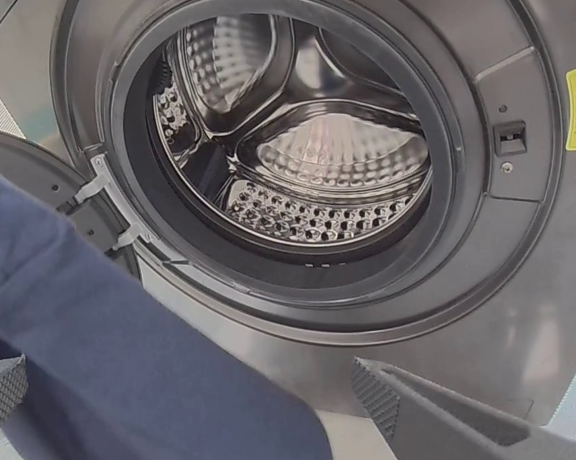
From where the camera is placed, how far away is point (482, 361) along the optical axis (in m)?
0.367

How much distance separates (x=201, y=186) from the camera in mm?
513

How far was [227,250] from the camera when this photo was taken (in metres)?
0.428

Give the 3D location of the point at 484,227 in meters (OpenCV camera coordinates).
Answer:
(0.152, 0.001, 0.268)

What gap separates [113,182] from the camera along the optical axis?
36.2 centimetres

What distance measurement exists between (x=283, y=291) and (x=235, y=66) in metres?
0.369

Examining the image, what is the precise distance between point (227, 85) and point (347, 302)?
405mm

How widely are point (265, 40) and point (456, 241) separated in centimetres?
39.0

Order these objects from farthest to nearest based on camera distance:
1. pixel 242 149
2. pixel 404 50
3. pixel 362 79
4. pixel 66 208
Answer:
pixel 242 149 → pixel 362 79 → pixel 66 208 → pixel 404 50

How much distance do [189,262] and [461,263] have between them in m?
0.295

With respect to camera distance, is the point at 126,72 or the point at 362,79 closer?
the point at 126,72

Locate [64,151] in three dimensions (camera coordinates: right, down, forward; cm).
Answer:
(-25.6, -8.9, 34.3)

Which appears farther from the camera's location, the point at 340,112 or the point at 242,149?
the point at 242,149

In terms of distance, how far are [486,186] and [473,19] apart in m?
0.114

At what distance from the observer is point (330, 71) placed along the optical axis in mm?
495

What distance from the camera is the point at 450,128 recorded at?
8.90 inches

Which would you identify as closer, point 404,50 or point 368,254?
point 404,50

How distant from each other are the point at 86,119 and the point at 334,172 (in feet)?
1.350

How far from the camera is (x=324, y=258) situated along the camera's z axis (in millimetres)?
423

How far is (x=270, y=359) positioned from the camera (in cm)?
50.7

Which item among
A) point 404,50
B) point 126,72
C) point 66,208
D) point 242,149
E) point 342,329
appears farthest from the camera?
point 242,149

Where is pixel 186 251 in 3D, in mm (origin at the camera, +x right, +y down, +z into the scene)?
(-119, 27, 405)

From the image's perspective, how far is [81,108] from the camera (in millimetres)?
300
